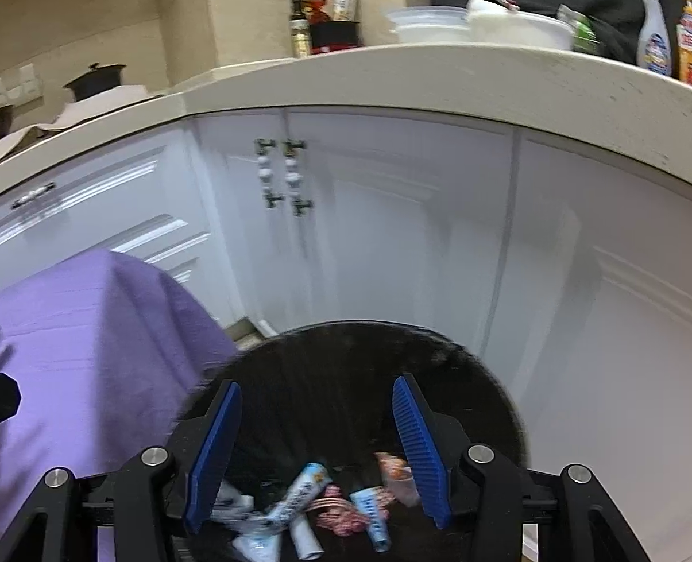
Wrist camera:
[INFO] the spot at (486, 494) depth (from camera) (mm): 62
[INFO] the spot at (287, 78) depth value (mm): 385
[INFO] distance from camera to the spot at (439, 444) (mm): 83
[INFO] measured depth of the spot at (447, 10) (mm): 506
[INFO] the spot at (521, 119) depth (mm): 212
[INFO] 3D distance between the spot at (486, 494) and the spot at (521, 119) (mm): 241
